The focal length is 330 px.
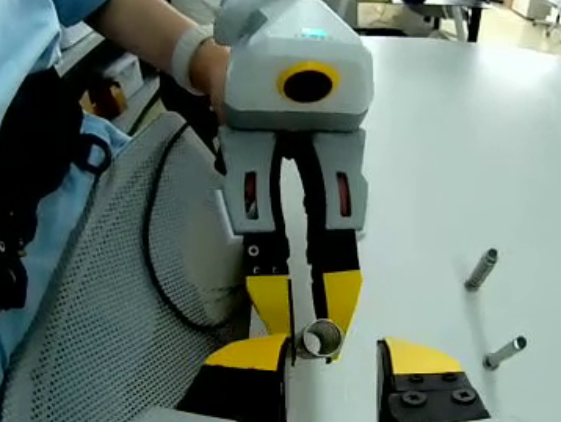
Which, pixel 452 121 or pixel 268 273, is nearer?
pixel 268 273

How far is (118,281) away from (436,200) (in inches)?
13.28

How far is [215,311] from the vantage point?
0.306 meters

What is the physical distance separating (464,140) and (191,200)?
1.234ft

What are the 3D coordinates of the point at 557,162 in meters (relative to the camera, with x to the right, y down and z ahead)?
(0.409, -0.064, 0.366)

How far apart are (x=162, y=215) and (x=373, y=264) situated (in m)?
0.204

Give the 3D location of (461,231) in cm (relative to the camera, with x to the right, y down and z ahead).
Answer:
(19.5, 2.6, 32.4)

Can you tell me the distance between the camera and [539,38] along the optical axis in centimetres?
249.1

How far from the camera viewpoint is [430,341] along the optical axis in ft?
0.843

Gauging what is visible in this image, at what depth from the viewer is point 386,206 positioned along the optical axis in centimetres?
36.1

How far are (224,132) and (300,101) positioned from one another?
0.050 metres

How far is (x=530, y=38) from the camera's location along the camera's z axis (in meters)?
2.482

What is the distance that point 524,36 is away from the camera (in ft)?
8.201

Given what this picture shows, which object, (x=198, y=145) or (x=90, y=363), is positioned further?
(x=198, y=145)

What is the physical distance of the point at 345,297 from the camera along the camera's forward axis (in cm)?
15.9

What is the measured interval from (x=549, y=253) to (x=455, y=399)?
33.5 centimetres

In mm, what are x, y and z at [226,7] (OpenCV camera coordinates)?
(-29, -96, 136)

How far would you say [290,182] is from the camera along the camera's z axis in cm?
40.3

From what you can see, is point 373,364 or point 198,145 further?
point 198,145

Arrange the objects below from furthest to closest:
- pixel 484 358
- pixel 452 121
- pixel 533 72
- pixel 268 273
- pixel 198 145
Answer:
pixel 533 72, pixel 452 121, pixel 198 145, pixel 484 358, pixel 268 273

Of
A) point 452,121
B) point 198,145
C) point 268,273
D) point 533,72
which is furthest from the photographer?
point 533,72

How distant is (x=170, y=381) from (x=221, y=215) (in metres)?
0.173

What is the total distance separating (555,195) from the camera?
330mm
